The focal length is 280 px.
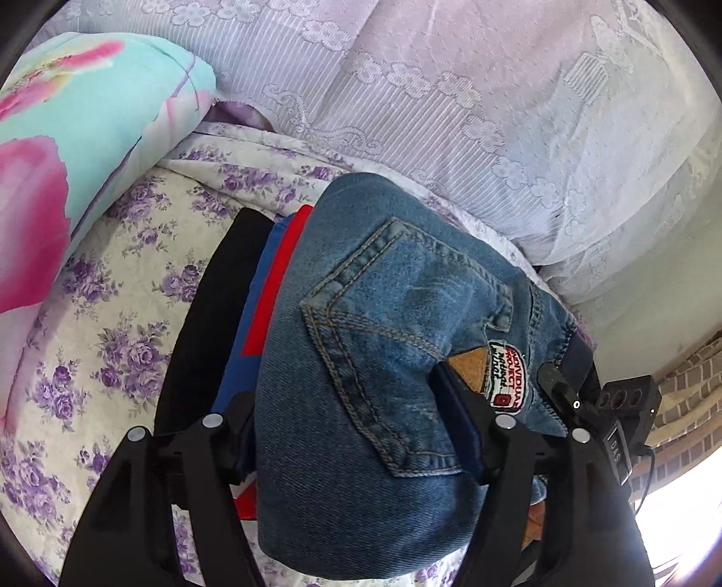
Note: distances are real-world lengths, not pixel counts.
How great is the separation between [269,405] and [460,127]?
0.338 meters

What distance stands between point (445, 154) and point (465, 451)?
32.6cm

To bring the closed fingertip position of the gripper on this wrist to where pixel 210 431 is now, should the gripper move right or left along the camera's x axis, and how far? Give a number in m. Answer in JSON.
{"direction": "left", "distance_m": 0.043}

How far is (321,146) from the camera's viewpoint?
31.8cm

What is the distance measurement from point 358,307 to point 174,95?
288mm

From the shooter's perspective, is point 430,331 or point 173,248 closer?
point 430,331

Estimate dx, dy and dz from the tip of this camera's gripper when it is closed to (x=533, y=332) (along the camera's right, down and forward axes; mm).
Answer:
(107, -13, 13)

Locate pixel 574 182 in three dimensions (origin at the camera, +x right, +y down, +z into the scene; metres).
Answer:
(0.301, -0.159, 0.271)

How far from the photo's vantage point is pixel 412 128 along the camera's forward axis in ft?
0.935

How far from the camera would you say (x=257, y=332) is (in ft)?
0.412

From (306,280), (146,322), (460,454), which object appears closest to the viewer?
(460,454)

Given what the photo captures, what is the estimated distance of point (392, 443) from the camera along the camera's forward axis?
77 millimetres

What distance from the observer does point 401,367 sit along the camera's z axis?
0.095 meters

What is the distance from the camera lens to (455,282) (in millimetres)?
121

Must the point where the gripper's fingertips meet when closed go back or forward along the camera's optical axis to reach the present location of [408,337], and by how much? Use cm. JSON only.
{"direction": "back", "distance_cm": 3.0}

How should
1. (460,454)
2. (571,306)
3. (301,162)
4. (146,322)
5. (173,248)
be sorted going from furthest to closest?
1. (571,306)
2. (301,162)
3. (173,248)
4. (146,322)
5. (460,454)

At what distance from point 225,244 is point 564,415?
0.287 metres

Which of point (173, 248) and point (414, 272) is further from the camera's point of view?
point (173, 248)

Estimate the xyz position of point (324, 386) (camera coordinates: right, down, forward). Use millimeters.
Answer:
(-10, 28, 84)

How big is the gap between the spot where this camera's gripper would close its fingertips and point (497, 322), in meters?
0.077

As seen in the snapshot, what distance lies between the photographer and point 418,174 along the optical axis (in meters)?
0.327

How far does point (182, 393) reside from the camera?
0.142 m

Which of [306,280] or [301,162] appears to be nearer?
[306,280]

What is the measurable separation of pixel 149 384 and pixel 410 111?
0.383 metres

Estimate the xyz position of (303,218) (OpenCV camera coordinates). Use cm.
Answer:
(-3.2, -4.8, 16.2)

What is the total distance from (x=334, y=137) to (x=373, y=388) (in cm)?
32.8

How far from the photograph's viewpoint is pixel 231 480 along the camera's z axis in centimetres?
6.1
